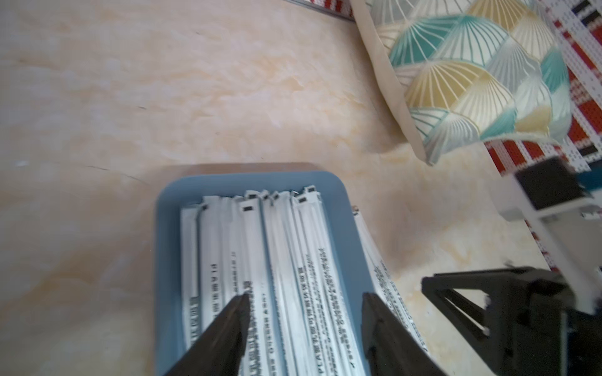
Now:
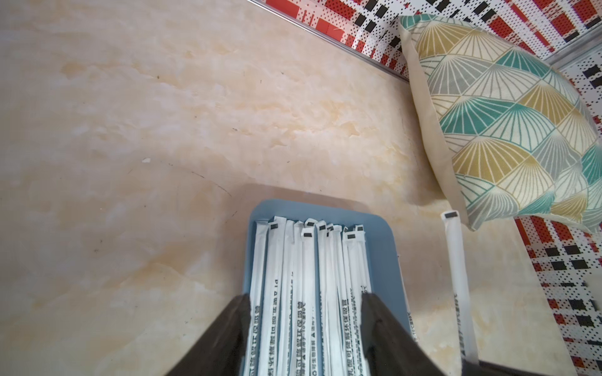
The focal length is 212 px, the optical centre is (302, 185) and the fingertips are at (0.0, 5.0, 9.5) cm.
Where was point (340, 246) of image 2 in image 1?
[290, 212]
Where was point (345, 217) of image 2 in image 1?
[291, 180]
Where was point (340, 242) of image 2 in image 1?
[289, 209]
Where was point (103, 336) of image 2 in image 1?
out of view
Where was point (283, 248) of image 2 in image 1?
[220, 229]
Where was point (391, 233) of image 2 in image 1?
[344, 188]
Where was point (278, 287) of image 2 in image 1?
[218, 272]
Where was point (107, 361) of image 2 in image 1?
out of view
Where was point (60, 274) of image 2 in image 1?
out of view
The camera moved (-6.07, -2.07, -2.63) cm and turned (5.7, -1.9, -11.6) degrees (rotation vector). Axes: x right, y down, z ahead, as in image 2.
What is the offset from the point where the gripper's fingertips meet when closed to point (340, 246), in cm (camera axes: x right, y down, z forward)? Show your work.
In image 1: (290, 212)
Lens distortion: small
With the camera's turn undone = (290, 212) rotated by (-5.7, 1.9, 11.6) degrees = (289, 231)
Disparity in x = 289 − 340 = -51 px
Pixels from centre = 289 − 302 = -13 px
Depth = (focal length × move right − pixels from centre × move ahead) / disparity = (212 × (-6.07) − (-13) × (-2.63)) / (-51) = (-1286.84 − 34.19) / (-51) = -1321.03 / (-51) = 25.9 cm
Right of the camera ≈ 4.6 cm
Down from the camera ≈ 6.9 cm
From the fingertips = (right, down, depth) − fingertips = (4.6, 6.9, 25.9) − (0.0, 5.0, 9.5) = (4.6, 1.9, 16.4) cm
Is that point where the fingertips would close? no
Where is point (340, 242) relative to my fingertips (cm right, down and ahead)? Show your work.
In image 1: (289, 209)
Lens distortion: small
With the camera's turn undone = (289, 209) rotated by (-5.7, 1.9, 11.6) degrees = (289, 228)
Disparity in x = 289 − 340 = -51 px
Pixels from centre = 289 − 302 = -13 px
Depth = (focal length × move right − pixels from centre × move ahead) / disparity = (212 × (-6.07) − (-13) × (-2.63)) / (-51) = (-1286.84 − 34.19) / (-51) = -1321.03 / (-51) = 25.9 cm
Right of the camera ≈ 4.6 cm
Down from the camera ≈ 6.6 cm
From the fingertips = (right, down, depth) − fingertips = (4.6, 6.6, 25.9) − (0.0, 5.0, 9.5) = (4.6, 1.6, 16.4) cm
Is that point where the fingertips would close? no
